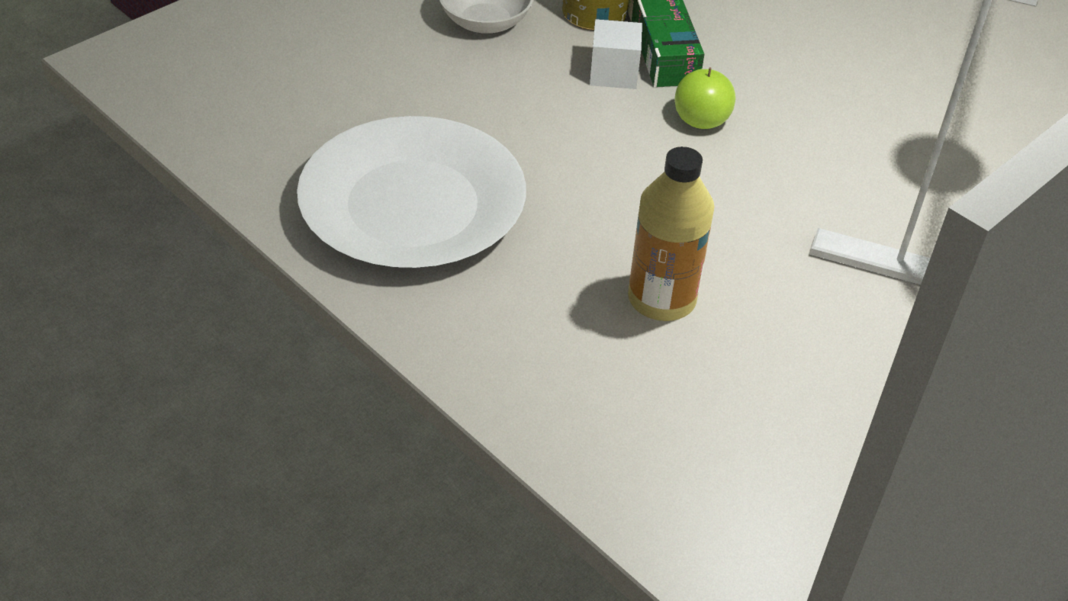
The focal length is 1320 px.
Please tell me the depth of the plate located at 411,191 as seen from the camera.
The camera is 1.27 m from the plate located at 411,191.
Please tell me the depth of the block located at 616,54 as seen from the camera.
The camera is 1.37 m from the block located at 616,54.
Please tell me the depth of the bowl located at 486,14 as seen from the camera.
The camera is 1.48 m from the bowl located at 486,14.
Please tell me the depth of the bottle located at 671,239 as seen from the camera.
The camera is 1.09 m from the bottle located at 671,239.
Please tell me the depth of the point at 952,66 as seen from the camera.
The camera is 1.45 m from the point at 952,66.
